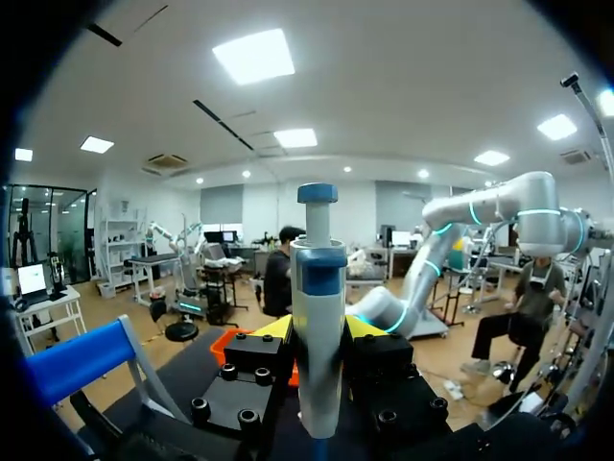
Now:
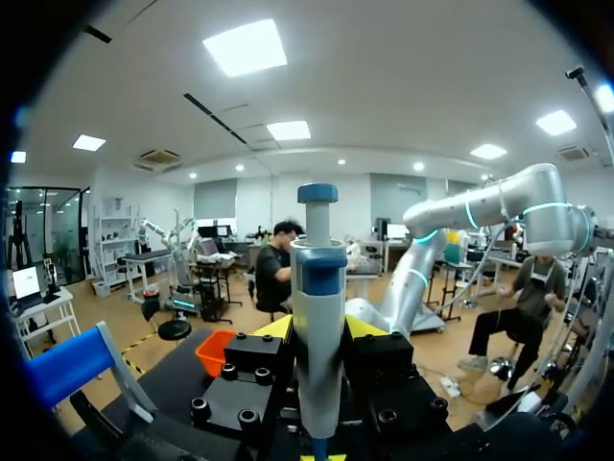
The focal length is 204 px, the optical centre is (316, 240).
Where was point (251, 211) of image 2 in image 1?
[258, 217]
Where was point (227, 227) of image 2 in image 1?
[234, 232]
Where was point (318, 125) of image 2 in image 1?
[324, 133]
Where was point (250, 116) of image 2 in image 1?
[258, 123]
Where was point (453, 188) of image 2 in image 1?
[456, 194]
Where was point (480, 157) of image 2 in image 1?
[483, 164]
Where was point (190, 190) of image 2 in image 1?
[197, 195]
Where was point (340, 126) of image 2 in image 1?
[345, 134]
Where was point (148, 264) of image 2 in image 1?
[154, 267]
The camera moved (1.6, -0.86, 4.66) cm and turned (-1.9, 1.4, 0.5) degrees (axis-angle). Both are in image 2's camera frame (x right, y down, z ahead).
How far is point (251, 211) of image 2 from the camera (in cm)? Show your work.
In image 1: (258, 217)
Lens distortion: small
Without the rotation = (258, 217) rotated by (1.9, -1.4, -0.5) degrees = (252, 210)
Disparity in x = 252 - 251 = 1 px, too small to triangulate
Depth by eye ≈ 526.6 cm
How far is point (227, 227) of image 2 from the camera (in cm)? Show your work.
In image 1: (234, 232)
Lens distortion: too large to triangulate
Depth by eye ≈ 523.3 cm
